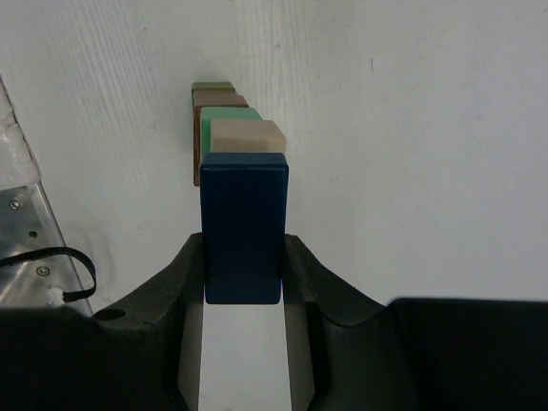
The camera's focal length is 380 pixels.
The width across the blue block at [242, 187] works out to 2.9 centimeters.
Of the brown block at [234, 134] and the green block at [209, 113], nearest the camera position is the brown block.
